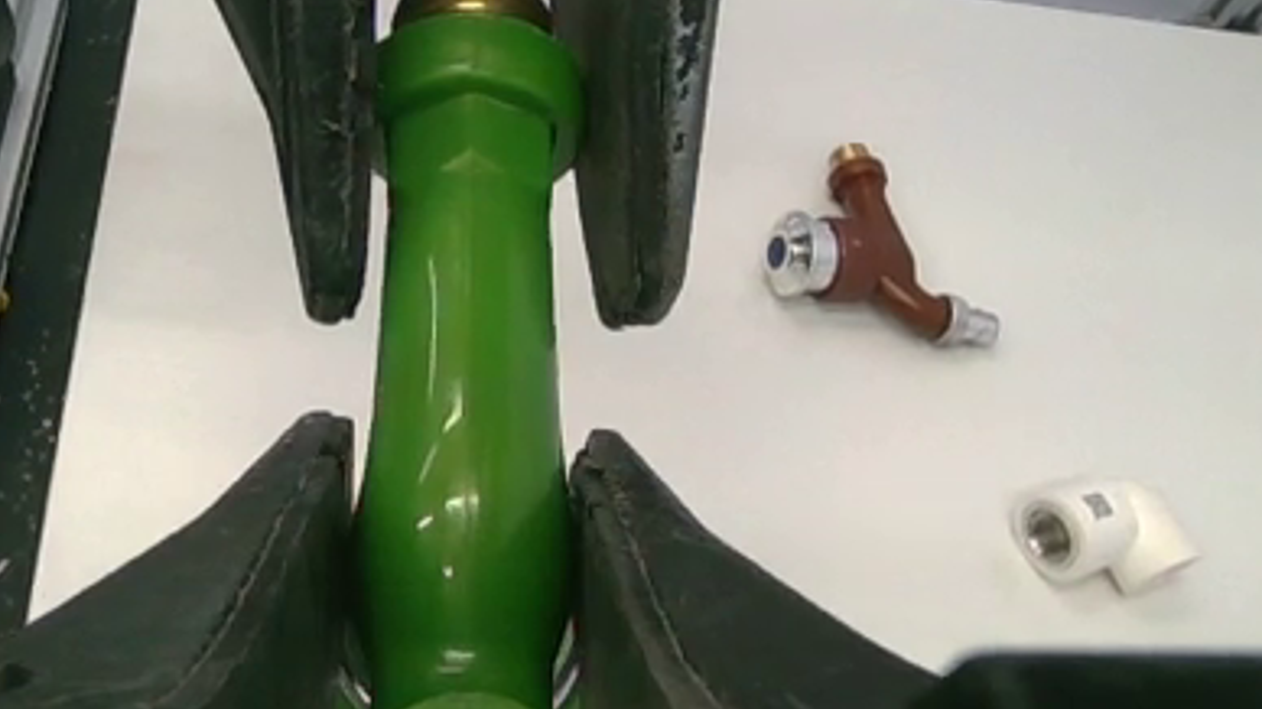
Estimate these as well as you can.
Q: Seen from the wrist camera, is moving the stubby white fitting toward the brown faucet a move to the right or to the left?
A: Left.
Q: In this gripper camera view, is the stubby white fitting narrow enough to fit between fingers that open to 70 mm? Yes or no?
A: Yes.
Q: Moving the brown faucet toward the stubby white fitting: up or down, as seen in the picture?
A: Down.
